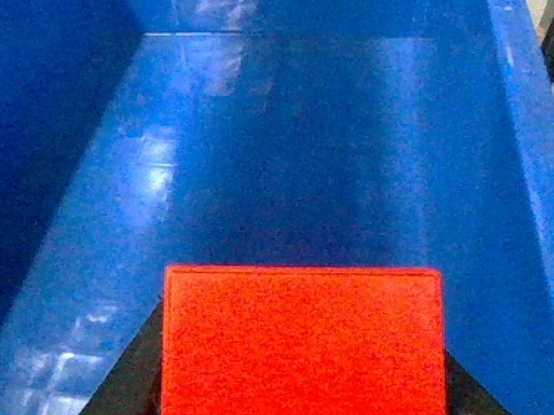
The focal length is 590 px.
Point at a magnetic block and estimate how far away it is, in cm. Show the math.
Location: (302, 399)
Endpoints: (160, 398), (446, 398)
Apparent size = 446 - 160 = 286 px
Real size: about 3.4 cm
Distance from the camera = focal length * real size / apparent size = 590 * 3.4 / 286 = 7.0 cm
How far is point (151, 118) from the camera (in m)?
0.515
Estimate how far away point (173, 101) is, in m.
0.528
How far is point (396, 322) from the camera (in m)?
0.072
